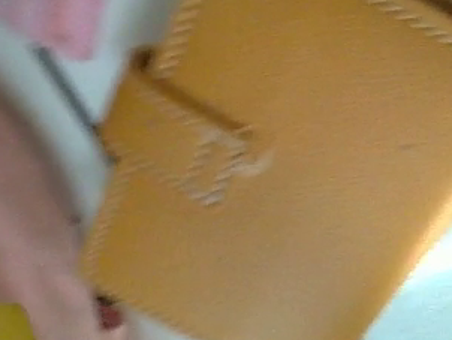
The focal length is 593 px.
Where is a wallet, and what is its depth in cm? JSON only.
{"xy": [309, 138], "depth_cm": 12.0}
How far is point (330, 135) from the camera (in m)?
0.119
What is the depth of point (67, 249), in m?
0.167
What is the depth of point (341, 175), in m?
0.123
